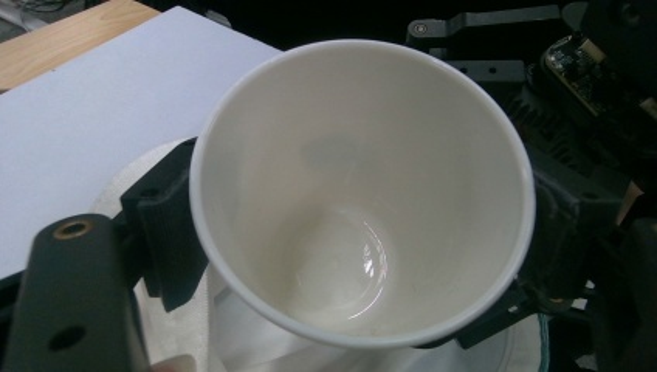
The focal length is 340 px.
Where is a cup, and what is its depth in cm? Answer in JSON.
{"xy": [364, 189], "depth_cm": 13.5}
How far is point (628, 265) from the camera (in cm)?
6.3
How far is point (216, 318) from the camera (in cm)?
21.7
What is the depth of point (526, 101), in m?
0.119
